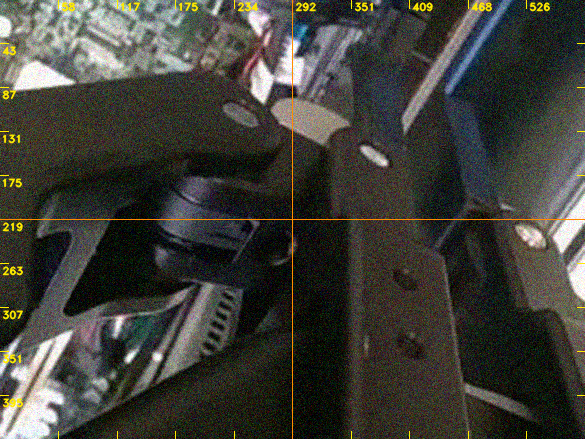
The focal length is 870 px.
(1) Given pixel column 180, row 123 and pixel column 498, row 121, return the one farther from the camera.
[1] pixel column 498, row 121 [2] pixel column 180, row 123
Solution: [1]
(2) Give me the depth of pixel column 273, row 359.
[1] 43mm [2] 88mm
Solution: [2]
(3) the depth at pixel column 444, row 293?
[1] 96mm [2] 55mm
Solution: [1]
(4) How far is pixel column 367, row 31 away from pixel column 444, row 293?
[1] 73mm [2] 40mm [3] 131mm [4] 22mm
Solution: [3]
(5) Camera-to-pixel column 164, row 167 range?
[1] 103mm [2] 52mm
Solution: [1]
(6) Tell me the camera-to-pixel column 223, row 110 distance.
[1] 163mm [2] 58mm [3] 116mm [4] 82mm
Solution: [3]
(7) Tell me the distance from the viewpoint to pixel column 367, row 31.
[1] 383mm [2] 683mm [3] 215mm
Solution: [3]
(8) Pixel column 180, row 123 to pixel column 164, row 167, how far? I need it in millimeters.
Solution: 8mm.
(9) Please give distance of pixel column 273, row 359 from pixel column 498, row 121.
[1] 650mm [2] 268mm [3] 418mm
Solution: [2]
